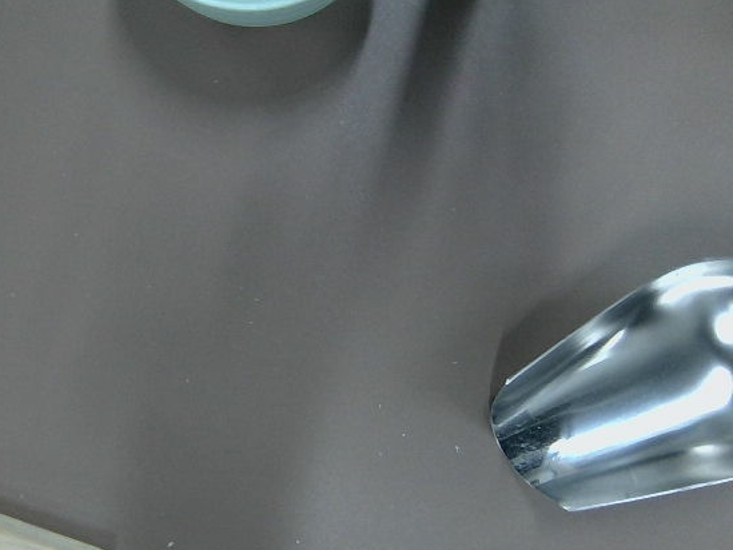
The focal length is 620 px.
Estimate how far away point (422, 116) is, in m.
0.31
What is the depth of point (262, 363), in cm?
31.3
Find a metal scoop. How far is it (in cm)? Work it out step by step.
Location: (626, 405)
Opposite edges: (605, 310), (643, 498)
Size in the image = sqrt((643 - 605)**2 + (498 - 310)**2) = 192 px
Actual size ~ 8.9 cm
Distance from the camera = focal length * actual size / size in the image = 620 * 8.9 / 192 = 28.7 cm
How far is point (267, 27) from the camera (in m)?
0.32
